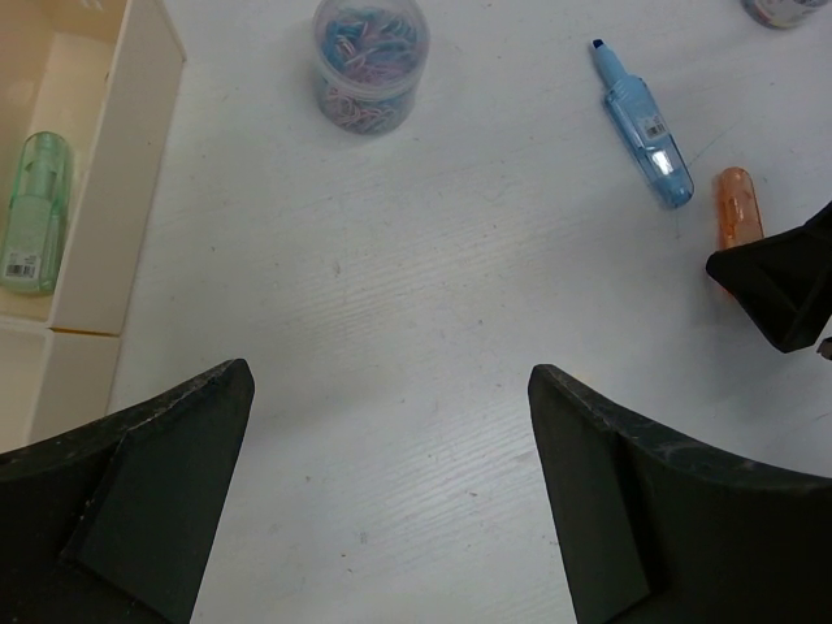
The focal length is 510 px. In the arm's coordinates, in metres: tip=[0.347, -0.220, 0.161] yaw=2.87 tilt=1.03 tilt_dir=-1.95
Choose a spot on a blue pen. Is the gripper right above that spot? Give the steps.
Blue pen: pixel (631, 104)
Spot straight below the gripper: (356, 380)
Offset right in the picture ~ 0.166 m
Offset up in the picture ~ 0.170 m
Picture right, in the arm's axes = (cos(yaw), sin(yaw)) = (cos(2.87), sin(2.87)) = (-0.963, 0.268)
Picture up, in the arm's axes = (-sin(yaw), cos(yaw)) = (-0.268, -0.963)
Move = offset right * picture right + offset up * picture up = 0.166 * (-0.963, 0.268) + 0.170 * (-0.268, -0.963) = (-0.205, -0.119) m
New position = tip + move = (0.347, -0.220) + (-0.205, -0.119) = (0.142, -0.339) m
Distance to move = sqrt((-0.205)**2 + (-0.119)**2) = 0.237 m
Lined up (within 0.02 m)? 0.237 >= 0.02, so no
